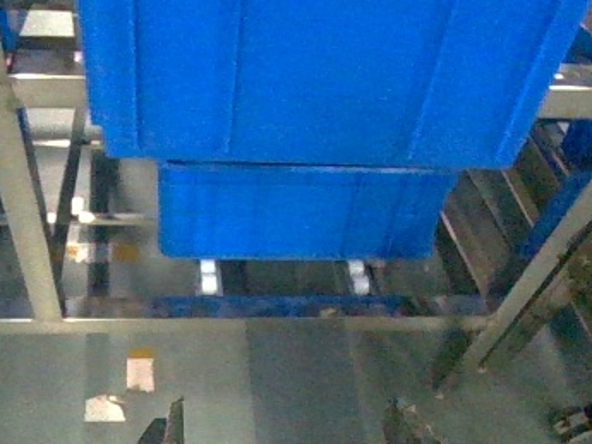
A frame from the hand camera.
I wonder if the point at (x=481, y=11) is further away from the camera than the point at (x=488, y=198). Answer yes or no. no
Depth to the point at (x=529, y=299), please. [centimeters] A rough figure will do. I'd estimate 109 centimetres.
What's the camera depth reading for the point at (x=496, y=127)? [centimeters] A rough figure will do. Roughly 54 centimetres from the viewpoint.
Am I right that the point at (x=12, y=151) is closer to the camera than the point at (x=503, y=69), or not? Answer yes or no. no
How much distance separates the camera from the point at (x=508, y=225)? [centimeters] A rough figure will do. Estimated at 112 centimetres.
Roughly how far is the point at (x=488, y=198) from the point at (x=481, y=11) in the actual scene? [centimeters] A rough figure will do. Around 74 centimetres.
